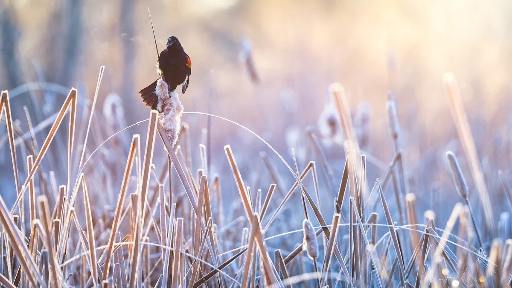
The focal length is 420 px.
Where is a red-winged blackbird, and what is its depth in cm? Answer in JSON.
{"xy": [169, 71], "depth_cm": 101.4}
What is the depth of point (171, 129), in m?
1.014
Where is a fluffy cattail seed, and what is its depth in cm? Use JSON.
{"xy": [169, 111], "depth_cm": 101.3}
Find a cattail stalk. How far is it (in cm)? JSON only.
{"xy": [462, 188], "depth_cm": 119.7}
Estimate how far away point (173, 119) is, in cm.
101.3
